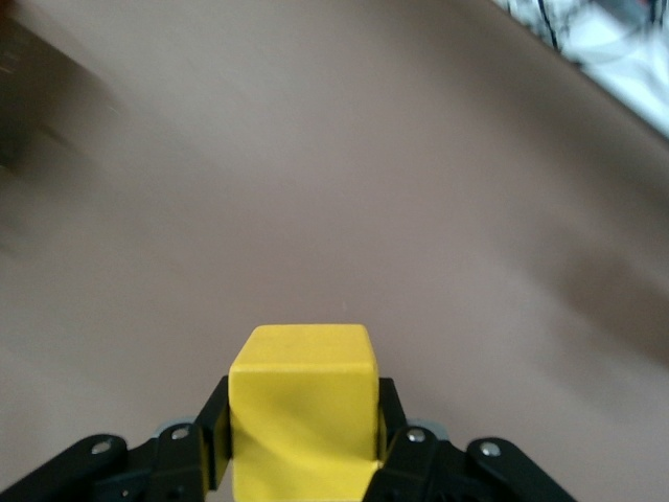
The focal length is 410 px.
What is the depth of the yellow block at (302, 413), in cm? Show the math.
Actual size ≈ 4.9 cm
Opposite edges: (230, 413), (381, 413)
Apparent size = 381 − 230 = 151 px
Distance = focal length × actual size / apparent size = 410 × 4.9 / 151 = 13.3 cm
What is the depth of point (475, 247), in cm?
57.6
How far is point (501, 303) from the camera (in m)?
0.585
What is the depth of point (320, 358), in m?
0.138
